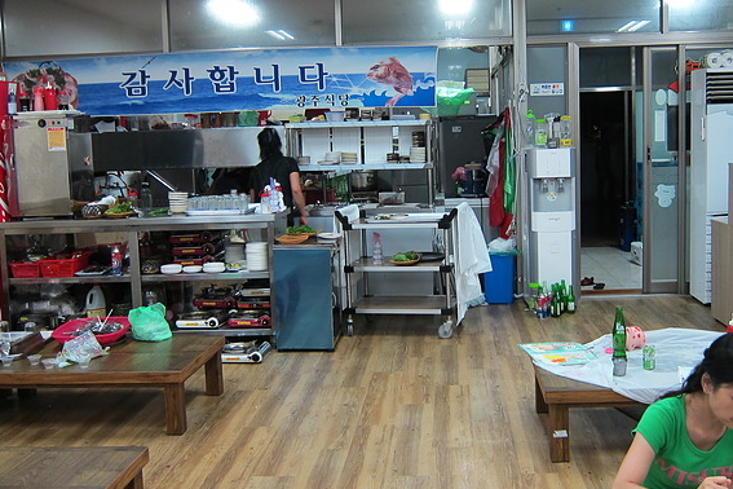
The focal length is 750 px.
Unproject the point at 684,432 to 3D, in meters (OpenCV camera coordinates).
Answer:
(0.90, 0.53, 2.11)

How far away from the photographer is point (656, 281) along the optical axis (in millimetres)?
7311

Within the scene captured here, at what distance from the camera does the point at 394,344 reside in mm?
5935

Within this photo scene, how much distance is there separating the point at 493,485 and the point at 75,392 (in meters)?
2.98

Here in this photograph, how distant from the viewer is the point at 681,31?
22.6 ft

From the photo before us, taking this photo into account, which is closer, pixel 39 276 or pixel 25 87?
pixel 39 276

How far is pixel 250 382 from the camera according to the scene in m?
5.15

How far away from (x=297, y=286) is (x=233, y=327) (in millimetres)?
664

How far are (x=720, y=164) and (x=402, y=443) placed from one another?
4198 mm

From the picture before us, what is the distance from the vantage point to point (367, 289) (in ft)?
22.6

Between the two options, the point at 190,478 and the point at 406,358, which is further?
the point at 406,358

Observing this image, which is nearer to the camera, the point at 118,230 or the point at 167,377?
the point at 167,377

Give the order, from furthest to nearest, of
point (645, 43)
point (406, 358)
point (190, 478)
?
point (645, 43) → point (406, 358) → point (190, 478)

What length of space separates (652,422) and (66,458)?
228 centimetres

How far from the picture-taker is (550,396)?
3580 millimetres

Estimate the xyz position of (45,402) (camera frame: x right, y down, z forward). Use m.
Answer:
(-2.02, 1.00, 4.93)

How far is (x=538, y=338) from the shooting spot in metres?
5.87

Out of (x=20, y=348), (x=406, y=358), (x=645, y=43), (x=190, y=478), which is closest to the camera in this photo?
(x=190, y=478)

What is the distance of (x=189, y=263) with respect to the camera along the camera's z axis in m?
6.04

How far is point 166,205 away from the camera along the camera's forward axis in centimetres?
743

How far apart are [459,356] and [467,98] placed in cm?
360

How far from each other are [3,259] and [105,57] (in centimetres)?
233

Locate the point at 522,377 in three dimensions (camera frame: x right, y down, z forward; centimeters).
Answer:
(103, 87, 496)
